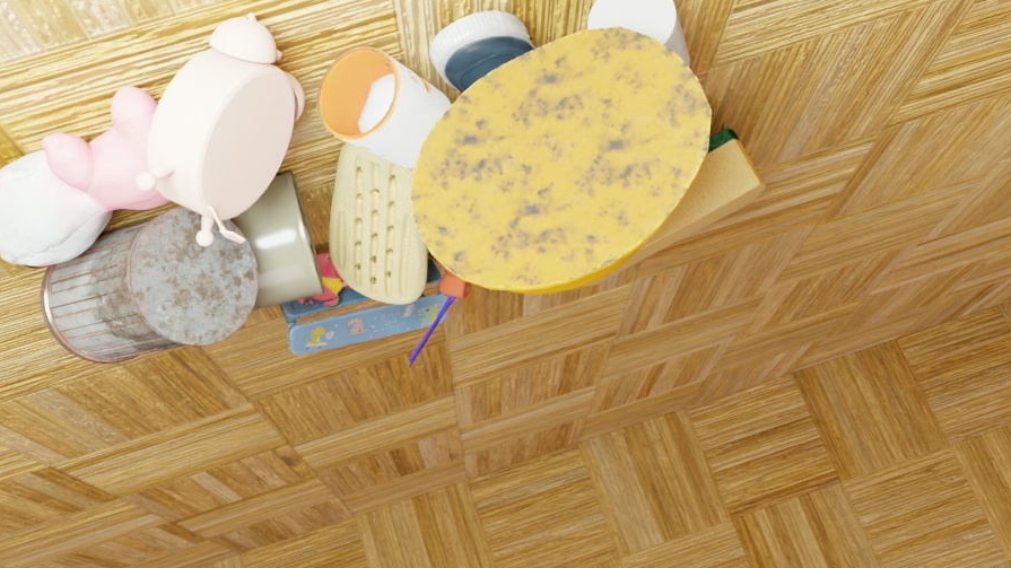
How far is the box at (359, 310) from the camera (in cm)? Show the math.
Edges: (288, 342), (443, 296)
True size parallel to the image plane ≈ 20.7 cm
Size in pixels = √((443 − 288)² + (342 − 296)²) = 162 px
Focal length ≈ 1040 px
Depth = focal length × true size / size in pixels = 1040 × 20.7 / 162 = 132.9 cm
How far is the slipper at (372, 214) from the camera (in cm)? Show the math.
Edges: (376, 156), (376, 301)
True size parallel to the image plane ≈ 15.5 cm
Size in pixels = 301 − 156 = 145 px
Depth = focal length × true size / size in pixels = 1040 × 15.5 / 145 = 111.2 cm
